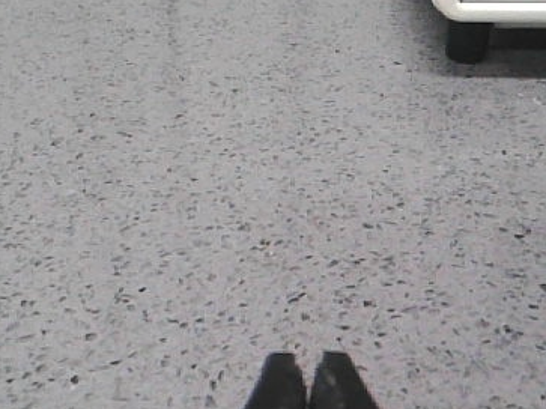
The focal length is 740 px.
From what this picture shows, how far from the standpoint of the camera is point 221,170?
254 millimetres

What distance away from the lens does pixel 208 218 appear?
232 mm

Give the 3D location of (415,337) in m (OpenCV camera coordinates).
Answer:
(0.036, 0.034, 0.186)

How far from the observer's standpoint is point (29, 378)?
7.18 inches

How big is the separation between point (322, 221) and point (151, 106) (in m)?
0.103

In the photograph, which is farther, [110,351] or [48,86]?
[48,86]

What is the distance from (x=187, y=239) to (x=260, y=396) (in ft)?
0.428

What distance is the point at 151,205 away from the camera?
23.9 cm

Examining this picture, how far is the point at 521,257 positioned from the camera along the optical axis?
20.9cm

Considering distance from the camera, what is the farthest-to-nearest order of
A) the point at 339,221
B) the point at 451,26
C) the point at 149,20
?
the point at 149,20 > the point at 451,26 > the point at 339,221

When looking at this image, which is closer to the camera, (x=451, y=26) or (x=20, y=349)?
(x=20, y=349)

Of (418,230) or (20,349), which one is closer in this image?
(20,349)

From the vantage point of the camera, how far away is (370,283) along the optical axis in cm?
20.3

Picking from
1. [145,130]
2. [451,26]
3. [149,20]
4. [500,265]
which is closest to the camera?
[500,265]

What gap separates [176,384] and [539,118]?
0.172m

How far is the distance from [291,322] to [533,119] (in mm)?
136

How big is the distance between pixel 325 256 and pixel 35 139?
12.6 cm

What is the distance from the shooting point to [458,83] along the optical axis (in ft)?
0.986

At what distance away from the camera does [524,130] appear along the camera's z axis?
0.873ft

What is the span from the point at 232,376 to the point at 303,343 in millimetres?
20

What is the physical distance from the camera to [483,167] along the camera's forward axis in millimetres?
247

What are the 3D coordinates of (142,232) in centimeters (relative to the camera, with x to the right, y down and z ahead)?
(-4.0, 0.8, 22.7)

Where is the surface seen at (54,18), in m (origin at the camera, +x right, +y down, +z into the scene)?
(-0.109, -0.093, 0.377)
